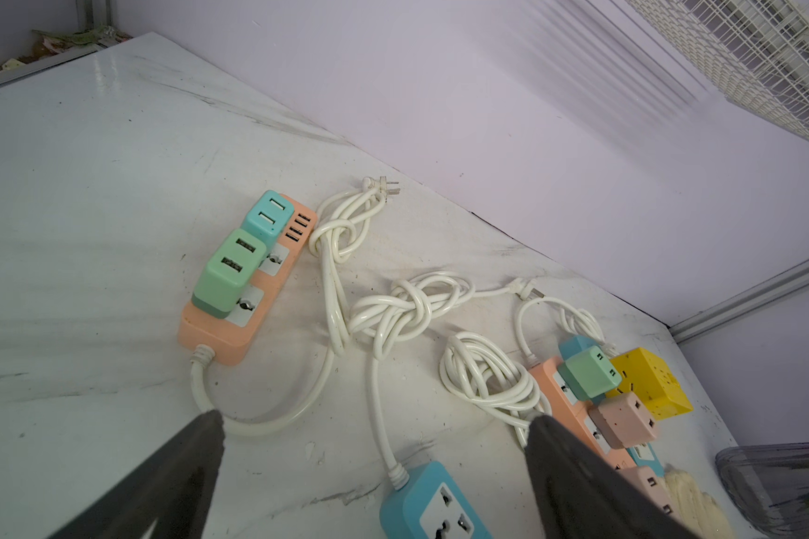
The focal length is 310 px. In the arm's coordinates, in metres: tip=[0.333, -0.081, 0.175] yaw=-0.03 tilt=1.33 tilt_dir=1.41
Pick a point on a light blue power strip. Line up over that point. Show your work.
Light blue power strip: pixel (428, 502)
Going straight down, the gripper lands at: (256, 525)
Offset right in the picture ≈ 0.106 m
Offset up in the picture ≈ 0.015 m
Picture right, in the arm's axes = (cos(yaw), sin(yaw)) = (cos(-0.03), sin(-0.03)) = (1.000, -0.030)
Picture up, in the arm's axes = (-sin(yaw), cos(yaw)) = (0.030, 1.000)
Move = offset right × picture right + offset up × picture up = 0.106 × (1.000, -0.030) + 0.015 × (0.030, 1.000) = (0.106, 0.012) m
Goal = tip + move = (0.333, -0.081) + (0.106, 0.012) = (0.439, -0.069) m
Length of the move = √(0.106² + 0.012²) = 0.107 m
Lined up before moving (within 0.02 m)? 0.107 ≥ 0.02, so no
